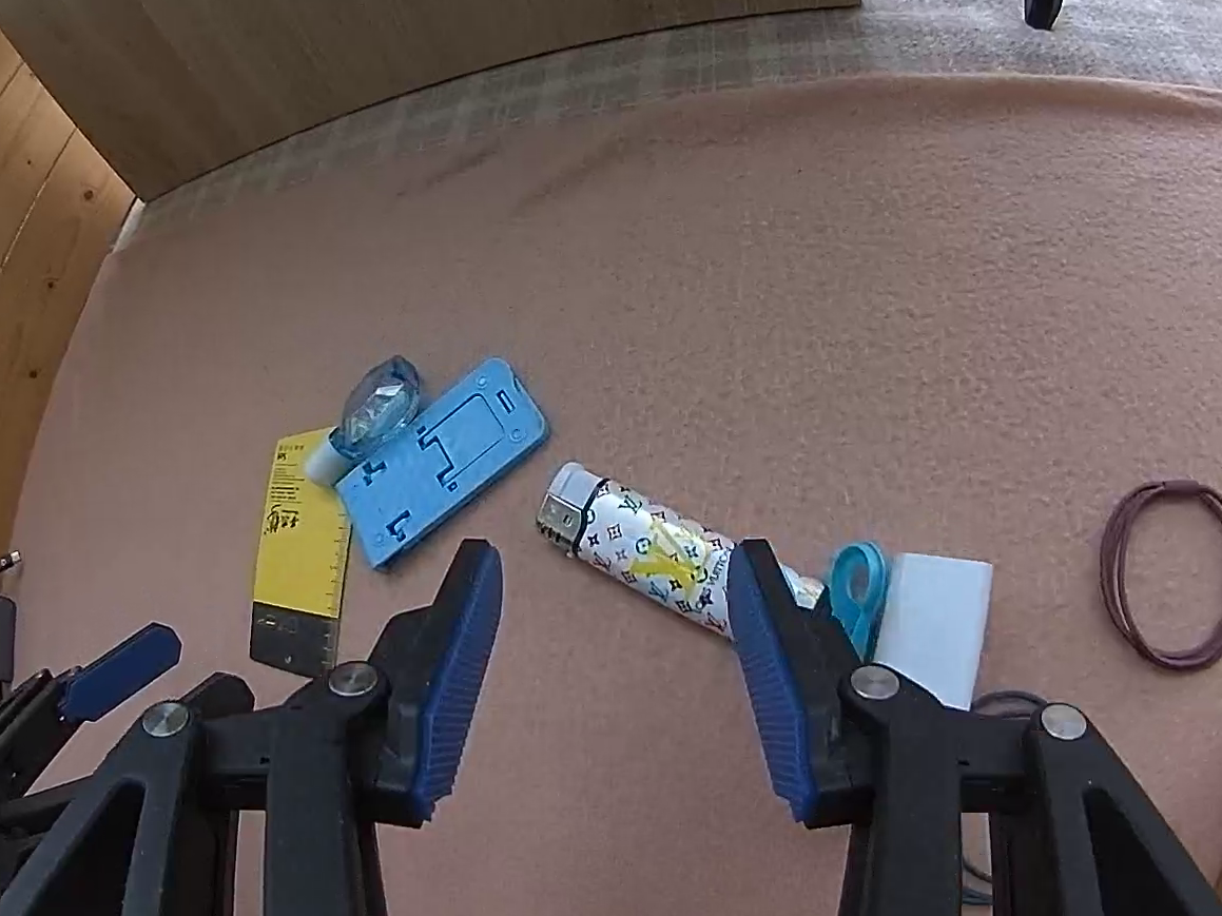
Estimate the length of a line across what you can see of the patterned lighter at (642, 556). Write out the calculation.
Real span ≈ 2.3 cm
Opposite edges: (628, 585), (666, 508)
Apparent span = √((666 - 628)² + (585 - 508)²) = 86 px
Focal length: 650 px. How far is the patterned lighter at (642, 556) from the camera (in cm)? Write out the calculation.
Distance = focal length × real span / apparent span = 650 × 2.3 / 86 = 17.4 cm
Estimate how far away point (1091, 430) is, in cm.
14.3
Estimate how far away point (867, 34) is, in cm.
22.6
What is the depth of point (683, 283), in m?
0.208
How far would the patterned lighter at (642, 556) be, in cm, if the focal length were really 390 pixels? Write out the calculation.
Distance = focal length × real span / apparent span = 390 × 2.3 / 86 = 10.4 cm
